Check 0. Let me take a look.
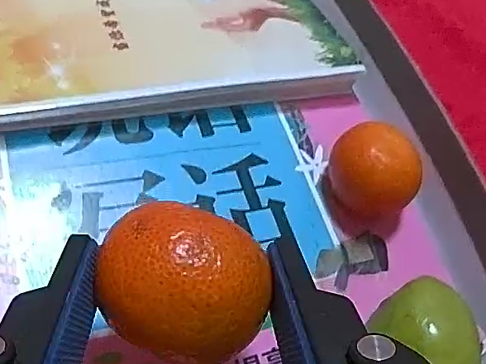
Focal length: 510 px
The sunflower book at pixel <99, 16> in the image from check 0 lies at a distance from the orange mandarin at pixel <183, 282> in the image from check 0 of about 0.14 m.
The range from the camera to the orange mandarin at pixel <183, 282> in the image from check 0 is 0.10 m.
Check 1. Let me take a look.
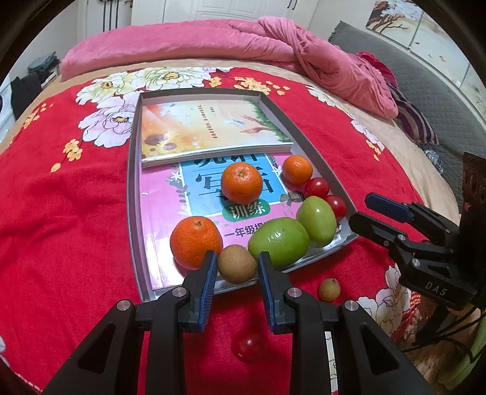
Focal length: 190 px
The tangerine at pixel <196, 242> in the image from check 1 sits 0.12 m from the camera.
